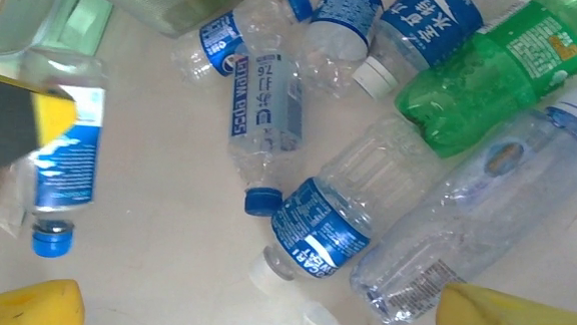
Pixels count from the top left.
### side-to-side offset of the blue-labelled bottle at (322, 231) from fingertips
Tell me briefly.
Should be 1.7 in to the right.

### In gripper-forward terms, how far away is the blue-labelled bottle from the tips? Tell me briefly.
Around 5.8 in to go.

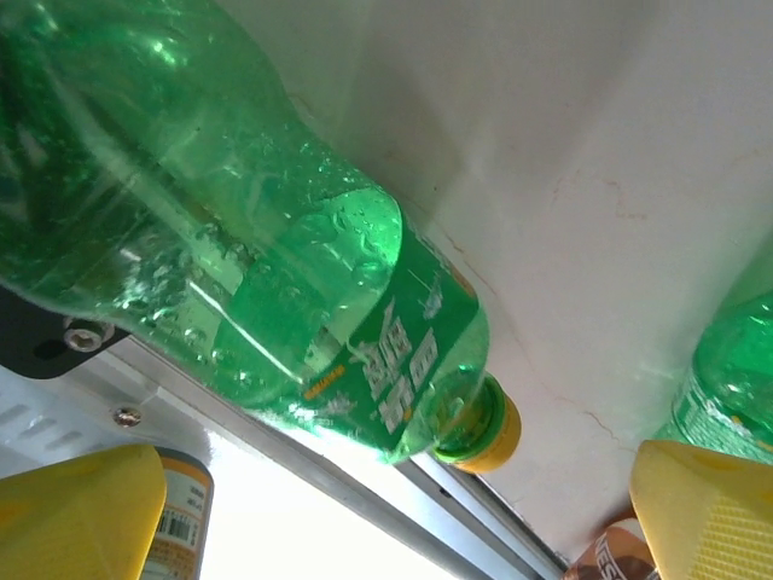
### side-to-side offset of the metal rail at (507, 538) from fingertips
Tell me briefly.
Should be 2.9 in to the right.

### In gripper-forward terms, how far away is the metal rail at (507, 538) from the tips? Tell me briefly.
Around 5.2 in to go.

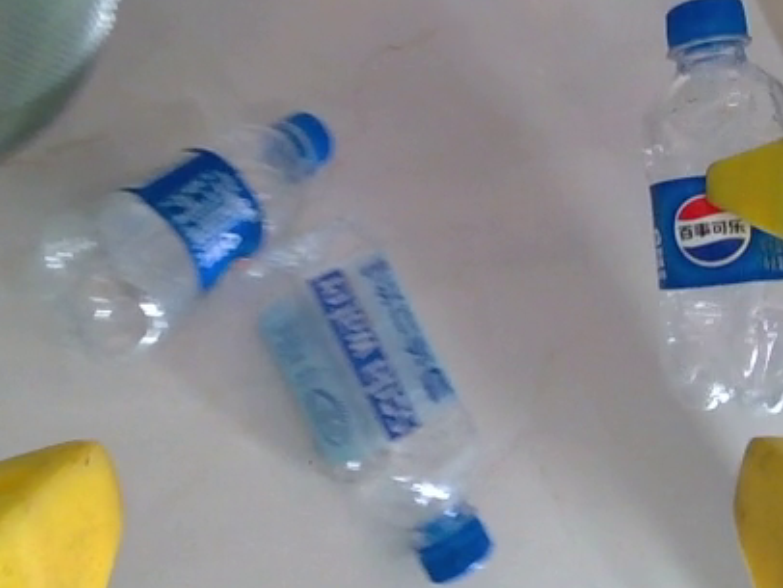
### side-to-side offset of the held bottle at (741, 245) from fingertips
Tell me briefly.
Should be 4.5 in to the right.

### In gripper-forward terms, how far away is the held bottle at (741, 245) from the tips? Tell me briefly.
Around 6.6 in to go.

